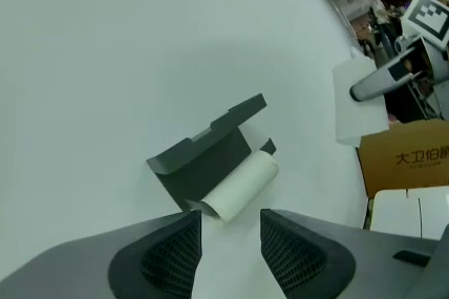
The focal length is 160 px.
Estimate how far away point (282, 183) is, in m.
0.379
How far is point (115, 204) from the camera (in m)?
0.175
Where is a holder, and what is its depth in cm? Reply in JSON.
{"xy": [207, 156], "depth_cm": 25.0}
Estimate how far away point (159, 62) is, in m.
0.240
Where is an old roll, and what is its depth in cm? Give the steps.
Location: (239, 186)
Opposite edges: (231, 172), (255, 197)
Size in pixels = sqrt((255 - 231)**2 + (197 - 172)**2) = 35 px
Physical size ~ 5.3 cm
Depth = focal length * physical size / size in pixels = 160 * 5.3 / 35 = 24.2 cm
